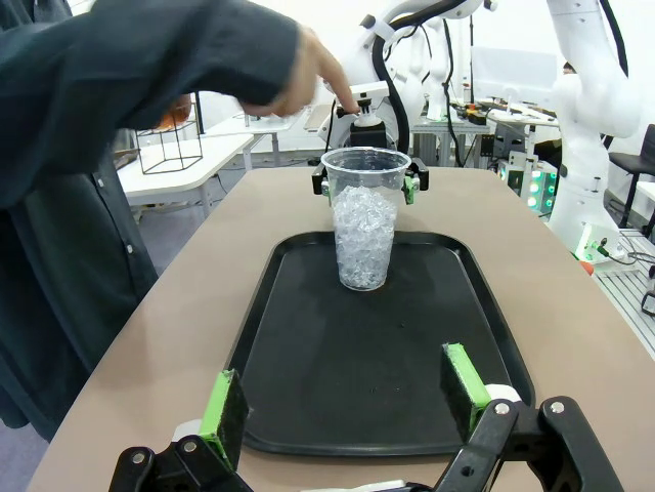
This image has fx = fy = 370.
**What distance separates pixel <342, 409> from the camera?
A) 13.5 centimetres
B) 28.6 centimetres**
B)

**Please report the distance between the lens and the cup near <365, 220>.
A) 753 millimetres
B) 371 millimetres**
B)

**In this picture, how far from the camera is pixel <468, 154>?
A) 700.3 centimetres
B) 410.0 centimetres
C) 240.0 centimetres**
C)

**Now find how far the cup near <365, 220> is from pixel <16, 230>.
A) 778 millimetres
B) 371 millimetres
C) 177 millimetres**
B)

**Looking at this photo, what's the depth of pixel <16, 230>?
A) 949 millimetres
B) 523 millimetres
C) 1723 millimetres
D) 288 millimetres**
D)

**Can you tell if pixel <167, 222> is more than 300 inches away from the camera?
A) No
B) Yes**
A)

